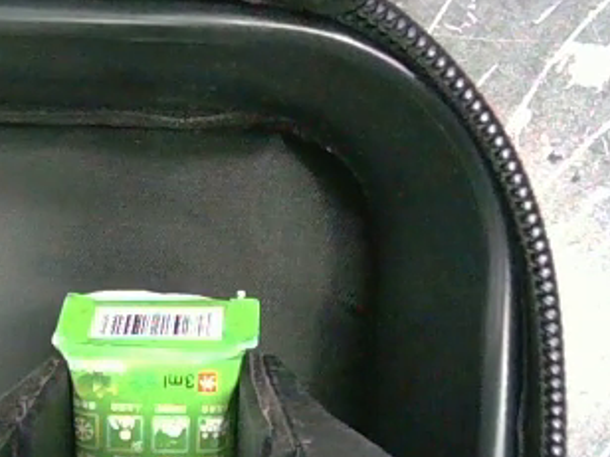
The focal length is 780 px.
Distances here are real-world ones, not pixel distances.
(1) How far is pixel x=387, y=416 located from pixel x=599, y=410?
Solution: about 0.06 m
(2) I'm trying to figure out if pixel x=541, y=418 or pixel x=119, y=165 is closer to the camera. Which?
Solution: pixel x=541, y=418
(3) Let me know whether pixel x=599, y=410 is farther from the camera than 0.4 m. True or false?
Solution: false
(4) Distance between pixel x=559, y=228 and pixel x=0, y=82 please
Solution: about 0.13 m
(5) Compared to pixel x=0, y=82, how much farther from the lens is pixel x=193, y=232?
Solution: about 0.03 m
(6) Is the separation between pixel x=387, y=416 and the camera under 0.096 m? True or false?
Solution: false
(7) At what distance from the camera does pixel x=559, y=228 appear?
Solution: about 0.19 m
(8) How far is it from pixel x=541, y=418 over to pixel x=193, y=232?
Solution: about 0.09 m
